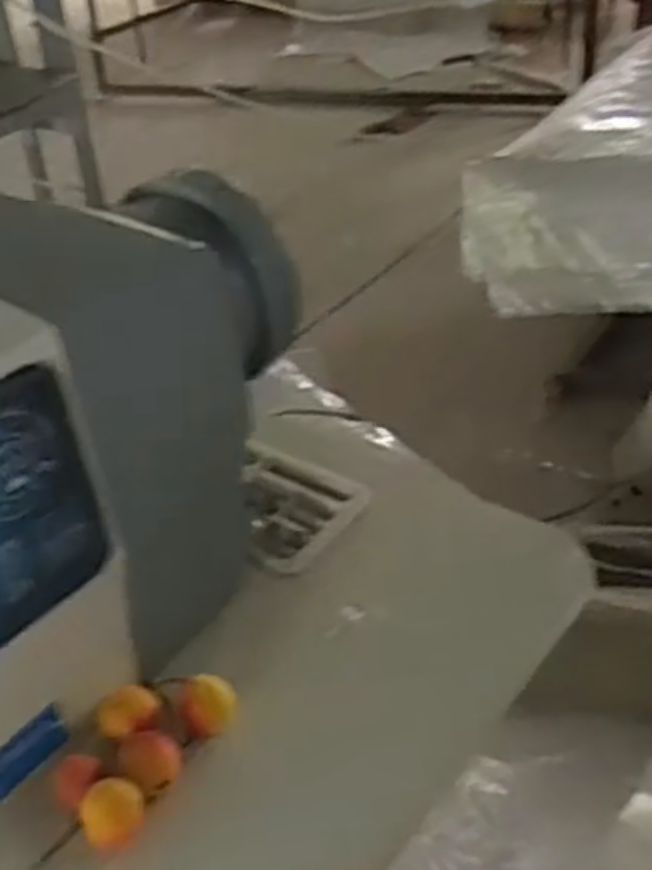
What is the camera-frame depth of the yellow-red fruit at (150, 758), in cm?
46.8
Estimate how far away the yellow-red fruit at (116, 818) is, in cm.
44.6
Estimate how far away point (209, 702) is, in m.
0.473
